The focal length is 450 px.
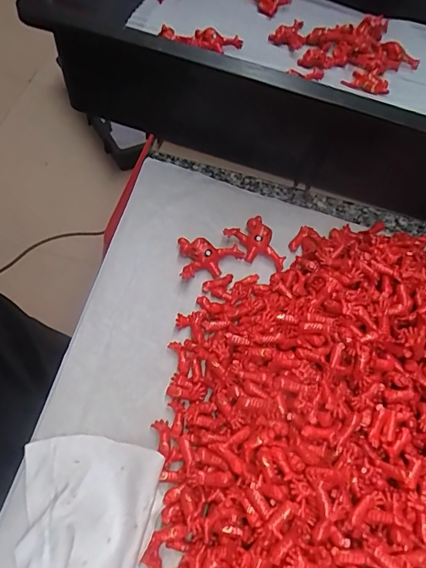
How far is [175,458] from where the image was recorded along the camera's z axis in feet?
0.839

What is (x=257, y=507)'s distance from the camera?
225mm

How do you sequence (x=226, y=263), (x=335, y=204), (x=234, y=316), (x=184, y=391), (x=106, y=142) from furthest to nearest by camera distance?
(x=106, y=142) > (x=335, y=204) > (x=226, y=263) > (x=234, y=316) > (x=184, y=391)

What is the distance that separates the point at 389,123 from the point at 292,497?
22.6 centimetres

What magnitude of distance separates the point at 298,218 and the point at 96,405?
20.4cm

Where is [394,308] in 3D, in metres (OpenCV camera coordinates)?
(0.111, 0.015, 0.275)

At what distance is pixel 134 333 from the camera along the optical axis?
0.955ft

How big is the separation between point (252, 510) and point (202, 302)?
0.431 ft

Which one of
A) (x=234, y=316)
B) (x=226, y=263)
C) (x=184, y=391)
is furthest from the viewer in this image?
(x=226, y=263)

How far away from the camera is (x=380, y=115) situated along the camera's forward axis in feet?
0.942

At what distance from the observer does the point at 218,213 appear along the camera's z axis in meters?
0.349

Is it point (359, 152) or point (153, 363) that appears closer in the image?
point (153, 363)

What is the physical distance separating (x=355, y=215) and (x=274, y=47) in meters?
0.206

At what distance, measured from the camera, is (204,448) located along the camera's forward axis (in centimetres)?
24.5

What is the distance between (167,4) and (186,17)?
25mm

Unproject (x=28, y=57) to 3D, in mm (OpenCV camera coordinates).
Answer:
(-582, -714, 1390)

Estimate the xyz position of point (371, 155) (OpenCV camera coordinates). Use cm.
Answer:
(11.1, -9.1, 31.5)

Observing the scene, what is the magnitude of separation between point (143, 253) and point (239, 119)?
0.133 m

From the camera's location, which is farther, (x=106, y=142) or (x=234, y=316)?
(x=106, y=142)

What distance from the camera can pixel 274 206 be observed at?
35.8cm

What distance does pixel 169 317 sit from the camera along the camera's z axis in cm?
29.8

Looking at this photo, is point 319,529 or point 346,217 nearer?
point 319,529

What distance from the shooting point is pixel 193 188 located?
35.4cm
